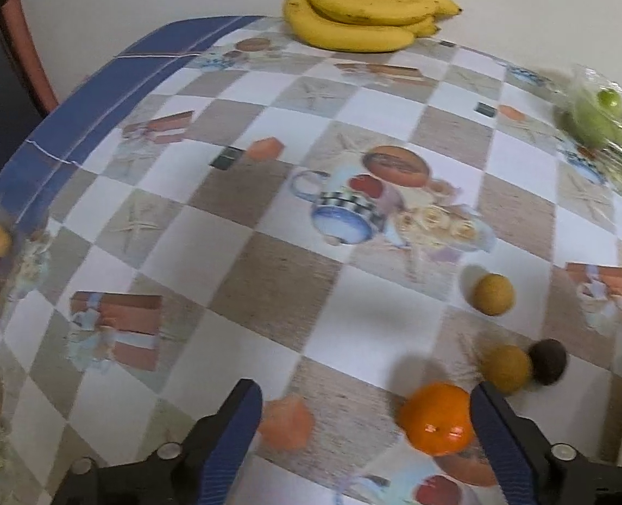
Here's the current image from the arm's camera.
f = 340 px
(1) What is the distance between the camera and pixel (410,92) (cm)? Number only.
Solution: 29.7
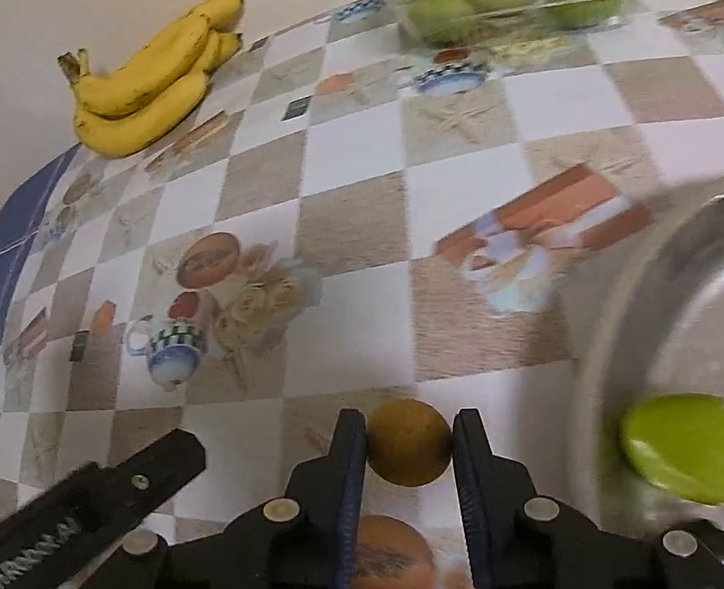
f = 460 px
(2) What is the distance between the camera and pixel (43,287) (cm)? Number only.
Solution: 38.2
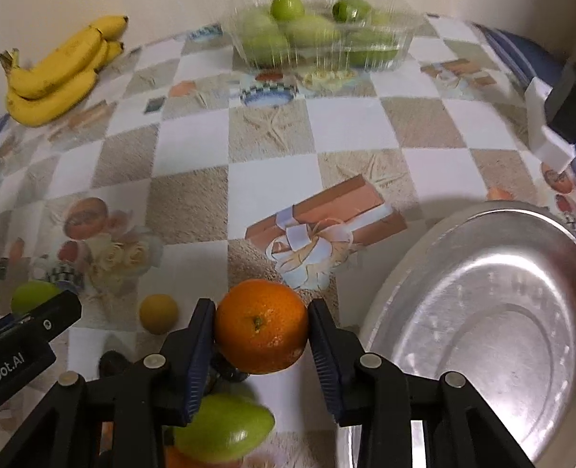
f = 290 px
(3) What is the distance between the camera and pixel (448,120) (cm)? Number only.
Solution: 21.9
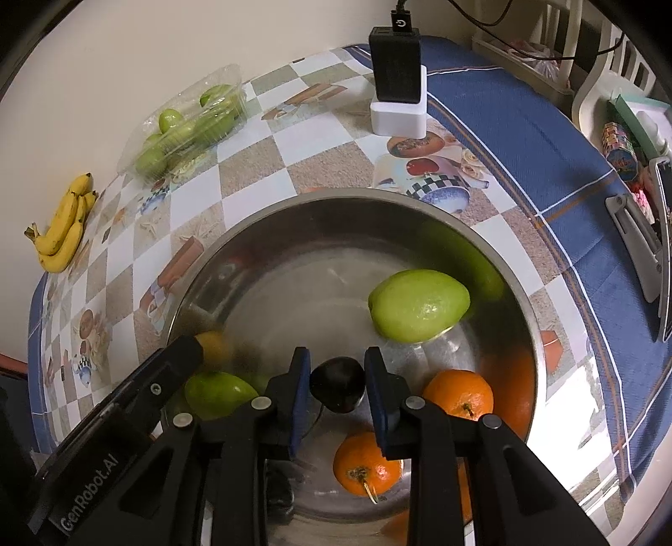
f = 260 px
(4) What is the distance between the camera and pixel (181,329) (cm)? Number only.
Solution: 15.3
